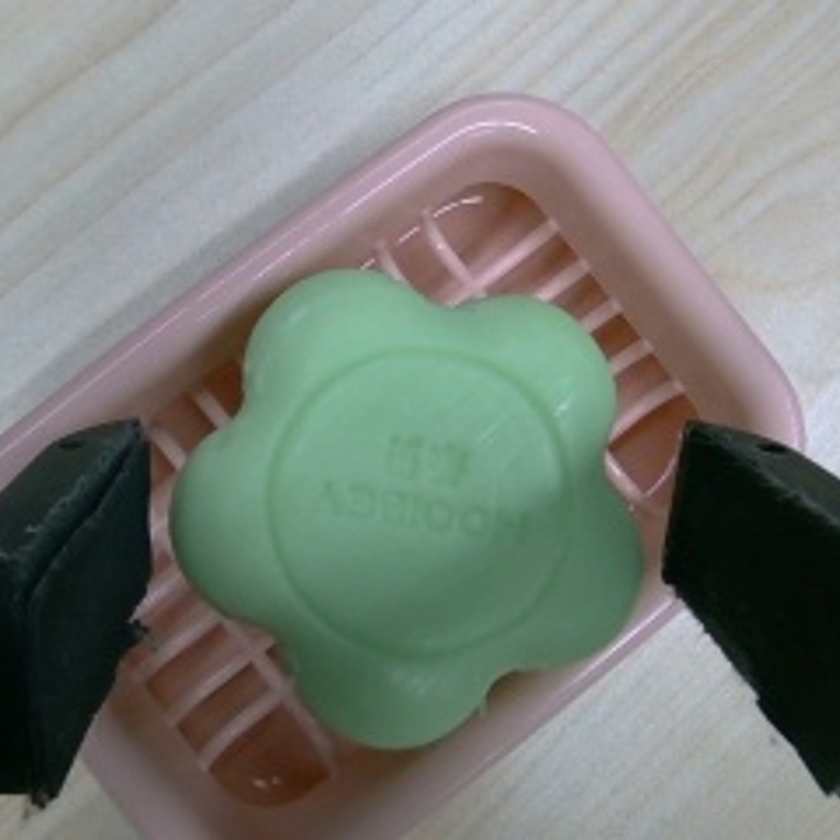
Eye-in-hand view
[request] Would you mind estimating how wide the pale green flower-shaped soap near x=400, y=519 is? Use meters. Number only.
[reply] 0.061
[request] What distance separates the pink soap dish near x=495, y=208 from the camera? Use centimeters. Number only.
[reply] 13.8
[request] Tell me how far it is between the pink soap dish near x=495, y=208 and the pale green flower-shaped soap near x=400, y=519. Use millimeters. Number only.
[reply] 68
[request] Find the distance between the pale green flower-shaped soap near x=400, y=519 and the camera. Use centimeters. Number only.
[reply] 9.7
